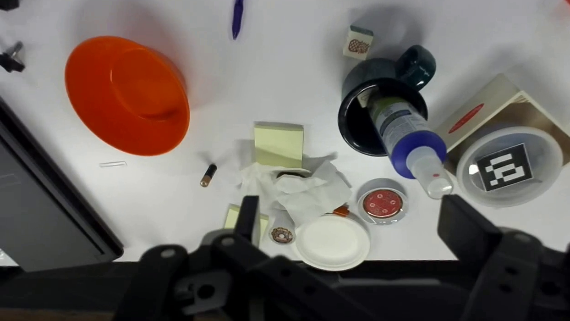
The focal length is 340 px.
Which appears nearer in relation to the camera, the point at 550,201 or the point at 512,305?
the point at 512,305

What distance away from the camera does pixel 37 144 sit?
61.2cm

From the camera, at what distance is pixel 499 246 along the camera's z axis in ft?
0.361

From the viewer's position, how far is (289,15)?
436mm

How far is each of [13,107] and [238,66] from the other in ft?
1.333

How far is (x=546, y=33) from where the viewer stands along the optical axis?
1.324 feet

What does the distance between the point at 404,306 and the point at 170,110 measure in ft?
1.642

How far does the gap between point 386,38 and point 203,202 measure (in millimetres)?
428

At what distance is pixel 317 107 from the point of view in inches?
19.67

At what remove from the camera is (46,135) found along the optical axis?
1.966ft

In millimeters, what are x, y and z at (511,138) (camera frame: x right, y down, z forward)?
(273, -26, 404)

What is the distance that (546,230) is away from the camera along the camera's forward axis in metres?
0.571

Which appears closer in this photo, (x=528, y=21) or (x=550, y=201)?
(x=528, y=21)

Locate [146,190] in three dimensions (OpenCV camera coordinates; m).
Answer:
(-0.265, 0.058, 0.645)

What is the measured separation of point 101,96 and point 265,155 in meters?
0.260

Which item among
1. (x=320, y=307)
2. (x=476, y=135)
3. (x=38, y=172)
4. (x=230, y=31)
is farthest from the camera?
(x=38, y=172)

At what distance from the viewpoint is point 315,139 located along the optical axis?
0.530 meters

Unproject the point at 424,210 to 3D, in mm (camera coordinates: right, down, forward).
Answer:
(242, 86, 581)

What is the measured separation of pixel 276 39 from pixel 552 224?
21.54 inches

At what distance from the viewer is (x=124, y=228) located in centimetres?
71.6

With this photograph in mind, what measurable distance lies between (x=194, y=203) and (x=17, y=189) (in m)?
0.326

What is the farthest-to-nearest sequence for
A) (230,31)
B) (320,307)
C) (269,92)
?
(269,92), (230,31), (320,307)

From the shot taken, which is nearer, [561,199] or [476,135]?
[476,135]
